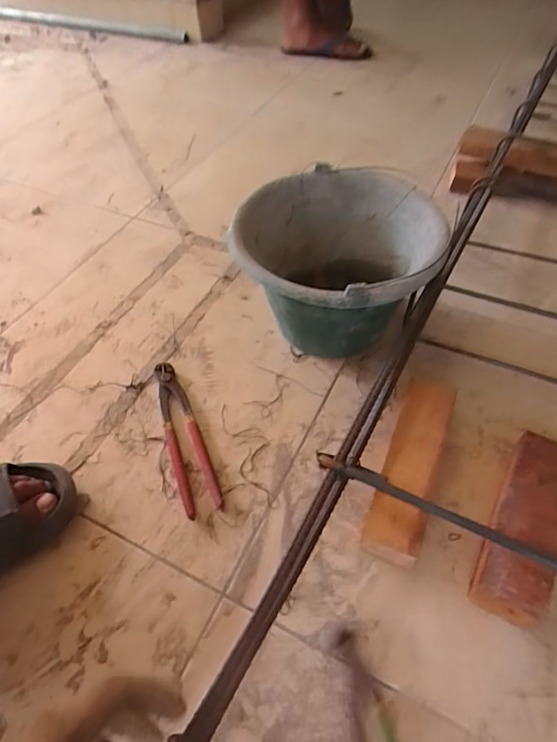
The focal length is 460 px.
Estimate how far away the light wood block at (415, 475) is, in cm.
53.3
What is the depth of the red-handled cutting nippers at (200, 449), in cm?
57.4
